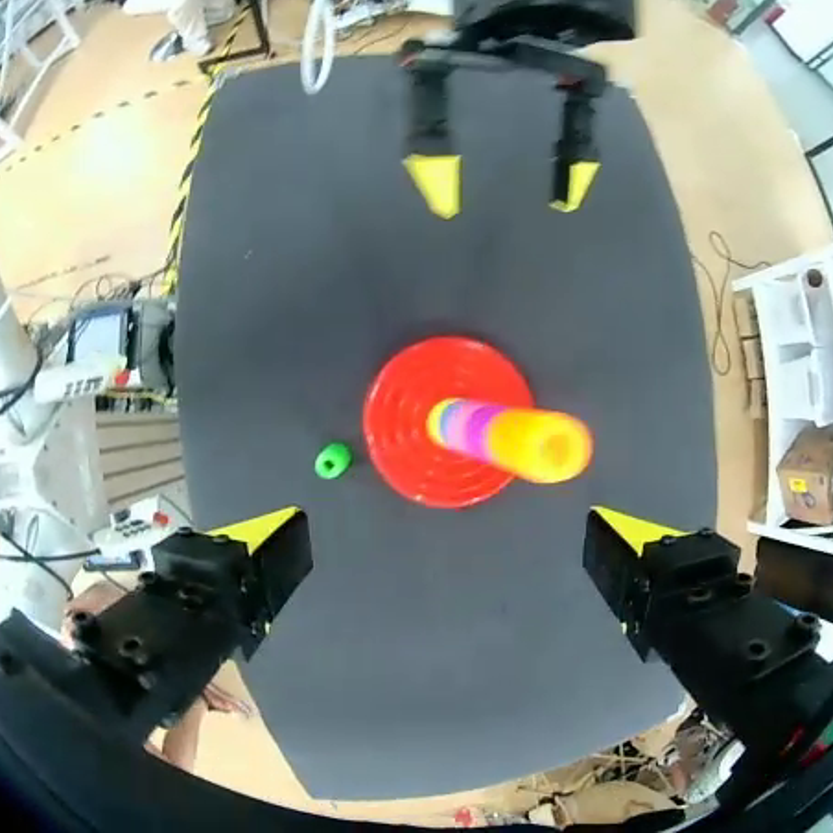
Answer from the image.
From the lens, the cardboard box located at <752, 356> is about 1.347 m away.
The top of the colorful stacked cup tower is 0.258 m above the table.
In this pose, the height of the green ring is 0.056 m.
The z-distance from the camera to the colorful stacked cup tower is 0.152 m.
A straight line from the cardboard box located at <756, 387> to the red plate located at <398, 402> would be 1.650 m long.
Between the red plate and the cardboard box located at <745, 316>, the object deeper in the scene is the cardboard box.
